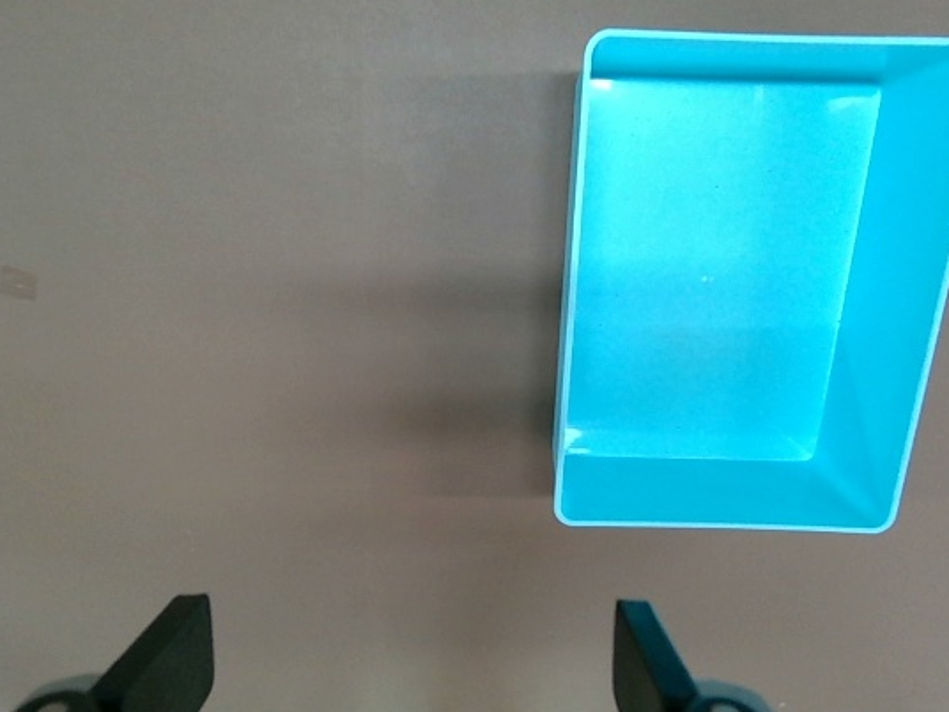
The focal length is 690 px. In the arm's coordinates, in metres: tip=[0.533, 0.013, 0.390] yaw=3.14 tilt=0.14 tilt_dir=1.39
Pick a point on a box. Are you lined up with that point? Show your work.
Box: pixel (930, 278)
Spot straight below the gripper: (458, 317)
Gap right in the picture ≈ 0.310 m
Gap up in the picture ≈ 0.039 m
Picture right, in the arm's axes = (cos(yaw), sin(yaw)) = (cos(3.14), sin(3.14)) = (-1.000, 0.002)
Picture up, in the arm's axes = (-sin(yaw), cos(yaw)) = (-0.002, -1.000)
Move = gap right × picture right + gap up × picture up = 0.310 × (-1.000, 0.002) + 0.039 × (-0.002, -1.000) = (-0.310, -0.038) m
Goal = tip + move = (0.533, 0.013) + (-0.310, -0.038) = (0.223, -0.025) m
Distance to move = √((-0.310)² + (-0.038)²) = 0.312 m
Lined up (within 0.02 m)? 0.312 ≥ 0.02, so no
